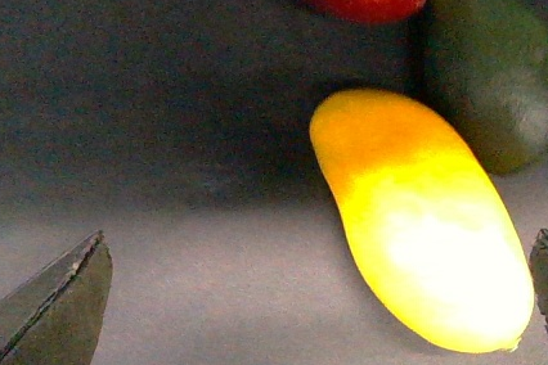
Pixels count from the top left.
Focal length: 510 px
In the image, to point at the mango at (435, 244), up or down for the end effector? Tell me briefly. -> The answer is down.
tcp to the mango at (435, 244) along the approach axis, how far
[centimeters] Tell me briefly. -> About 6.4 cm along the axis.
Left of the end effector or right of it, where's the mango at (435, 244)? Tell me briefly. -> From what I can see, right.
